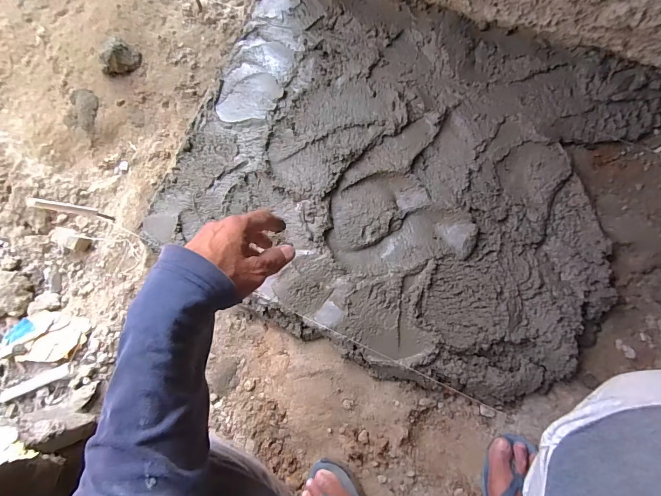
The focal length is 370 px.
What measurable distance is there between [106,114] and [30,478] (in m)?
0.705

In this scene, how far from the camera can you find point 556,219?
2.033ft

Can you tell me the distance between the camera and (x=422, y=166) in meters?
0.666

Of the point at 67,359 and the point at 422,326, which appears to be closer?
the point at 422,326

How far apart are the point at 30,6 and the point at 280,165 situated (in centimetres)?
89.4

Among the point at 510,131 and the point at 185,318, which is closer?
the point at 185,318

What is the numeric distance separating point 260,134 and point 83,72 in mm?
492

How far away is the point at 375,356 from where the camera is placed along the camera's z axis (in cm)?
62.6

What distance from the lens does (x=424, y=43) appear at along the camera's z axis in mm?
691

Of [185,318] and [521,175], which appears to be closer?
[185,318]

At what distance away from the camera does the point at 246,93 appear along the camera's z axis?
733mm

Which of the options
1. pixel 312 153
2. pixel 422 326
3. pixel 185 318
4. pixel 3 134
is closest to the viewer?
pixel 185 318

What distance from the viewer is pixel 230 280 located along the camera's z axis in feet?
0.985

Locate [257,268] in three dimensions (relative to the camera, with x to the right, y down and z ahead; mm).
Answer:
(-64, 18, 323)

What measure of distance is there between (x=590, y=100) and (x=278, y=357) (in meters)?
0.709

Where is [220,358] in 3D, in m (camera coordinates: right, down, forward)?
(-0.214, 0.216, 0.713)

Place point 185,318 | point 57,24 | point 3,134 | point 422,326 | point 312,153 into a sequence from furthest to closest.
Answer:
1. point 57,24
2. point 3,134
3. point 312,153
4. point 422,326
5. point 185,318

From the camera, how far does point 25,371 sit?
0.744 meters

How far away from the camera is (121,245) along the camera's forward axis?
77.8cm

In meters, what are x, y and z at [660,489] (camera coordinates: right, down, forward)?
(0.207, 0.151, 0.226)

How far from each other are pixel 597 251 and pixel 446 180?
264mm

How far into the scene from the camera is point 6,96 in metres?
0.899

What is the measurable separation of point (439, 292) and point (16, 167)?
94.8 cm
